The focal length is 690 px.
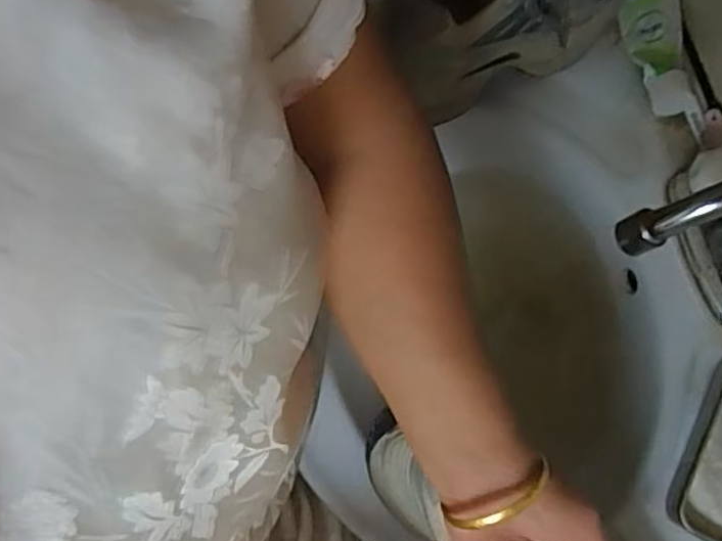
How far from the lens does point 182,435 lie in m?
0.209

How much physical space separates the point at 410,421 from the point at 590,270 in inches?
11.66

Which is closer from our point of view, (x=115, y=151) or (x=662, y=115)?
(x=115, y=151)

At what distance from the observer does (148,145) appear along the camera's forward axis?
16.5 cm

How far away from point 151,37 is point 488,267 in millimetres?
509

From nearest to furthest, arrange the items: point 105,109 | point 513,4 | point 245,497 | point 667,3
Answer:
point 105,109 < point 245,497 < point 513,4 < point 667,3

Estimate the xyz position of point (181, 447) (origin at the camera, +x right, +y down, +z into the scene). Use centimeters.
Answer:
(-5.4, 5.4, 21.1)

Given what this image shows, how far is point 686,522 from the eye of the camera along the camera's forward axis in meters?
0.481

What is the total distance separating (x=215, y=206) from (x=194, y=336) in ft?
0.121

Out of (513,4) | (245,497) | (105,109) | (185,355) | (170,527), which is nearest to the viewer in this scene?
(105,109)

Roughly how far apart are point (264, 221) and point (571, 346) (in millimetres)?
452

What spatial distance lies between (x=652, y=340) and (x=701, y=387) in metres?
0.053

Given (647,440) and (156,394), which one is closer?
(156,394)

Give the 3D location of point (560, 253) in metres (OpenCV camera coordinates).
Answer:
(0.177, -0.015, 0.604)

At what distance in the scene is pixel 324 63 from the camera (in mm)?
249

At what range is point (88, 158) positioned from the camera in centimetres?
15.6

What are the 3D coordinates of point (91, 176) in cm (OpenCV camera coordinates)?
(-6.0, -2.1, 15.8)

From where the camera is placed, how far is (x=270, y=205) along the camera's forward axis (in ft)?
0.680

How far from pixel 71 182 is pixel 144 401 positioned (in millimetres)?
66

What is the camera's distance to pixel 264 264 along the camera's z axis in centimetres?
21.1

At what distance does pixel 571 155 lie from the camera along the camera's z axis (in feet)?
1.915

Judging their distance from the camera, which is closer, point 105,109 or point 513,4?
point 105,109

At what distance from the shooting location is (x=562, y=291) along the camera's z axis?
60.5 cm
